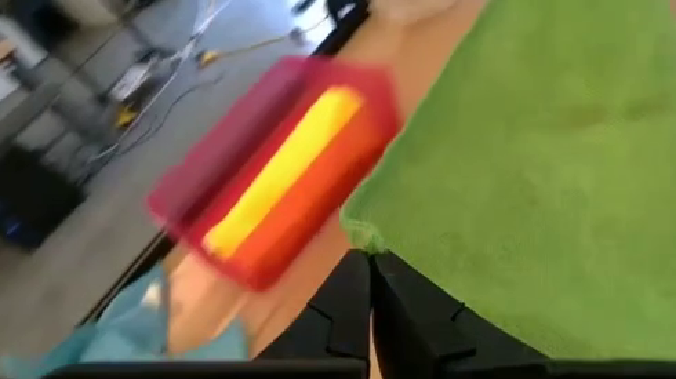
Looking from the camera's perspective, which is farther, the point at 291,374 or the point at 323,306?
the point at 323,306

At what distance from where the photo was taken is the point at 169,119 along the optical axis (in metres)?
2.750

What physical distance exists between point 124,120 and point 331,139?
2.789 m

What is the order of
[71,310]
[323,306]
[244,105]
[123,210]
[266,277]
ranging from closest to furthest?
[323,306] < [266,277] < [244,105] < [71,310] < [123,210]

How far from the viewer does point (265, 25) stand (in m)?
3.001

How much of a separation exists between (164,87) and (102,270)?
4.924 ft

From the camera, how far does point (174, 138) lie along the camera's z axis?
8.389 feet

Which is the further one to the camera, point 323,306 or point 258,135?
point 258,135

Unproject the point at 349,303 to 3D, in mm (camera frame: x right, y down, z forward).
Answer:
(2, 19, 75)

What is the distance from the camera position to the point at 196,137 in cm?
243.8

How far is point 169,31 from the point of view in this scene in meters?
3.606

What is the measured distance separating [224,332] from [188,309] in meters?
0.066

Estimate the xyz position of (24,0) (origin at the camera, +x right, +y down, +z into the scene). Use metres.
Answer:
(-1.839, -1.107, 2.541)

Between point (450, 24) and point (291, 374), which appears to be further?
point (450, 24)

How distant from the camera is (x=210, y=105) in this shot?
260.3 cm

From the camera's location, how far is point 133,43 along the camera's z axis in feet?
11.045

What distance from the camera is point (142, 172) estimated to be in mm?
2471

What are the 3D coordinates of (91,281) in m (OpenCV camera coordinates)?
(-1.160, 0.435, 2.039)

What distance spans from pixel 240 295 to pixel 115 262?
190.1 centimetres

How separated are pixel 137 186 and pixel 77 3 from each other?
2415 mm

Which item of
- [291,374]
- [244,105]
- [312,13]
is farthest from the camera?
[312,13]

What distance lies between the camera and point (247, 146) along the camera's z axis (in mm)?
550

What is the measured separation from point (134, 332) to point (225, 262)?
135 millimetres
